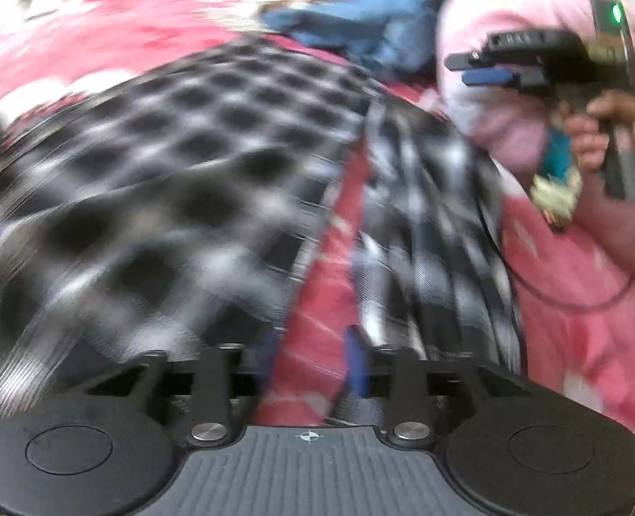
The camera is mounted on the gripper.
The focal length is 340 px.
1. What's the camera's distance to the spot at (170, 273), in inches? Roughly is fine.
I'd estimate 6 inches.
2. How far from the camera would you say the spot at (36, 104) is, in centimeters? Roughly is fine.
Somewhere near 21 centimeters.
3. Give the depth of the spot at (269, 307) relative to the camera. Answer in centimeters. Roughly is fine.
Looks like 17 centimeters.
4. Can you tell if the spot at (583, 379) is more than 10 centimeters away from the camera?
Yes
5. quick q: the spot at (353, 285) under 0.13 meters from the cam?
No
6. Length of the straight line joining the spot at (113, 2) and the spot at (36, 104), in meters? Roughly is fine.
Estimated: 0.43 meters.
